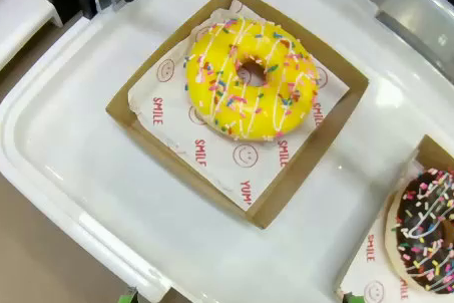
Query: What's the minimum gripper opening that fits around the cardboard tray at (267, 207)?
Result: 134 mm.
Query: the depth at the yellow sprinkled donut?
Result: 231 mm.
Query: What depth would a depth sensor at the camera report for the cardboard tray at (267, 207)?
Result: 241 mm.
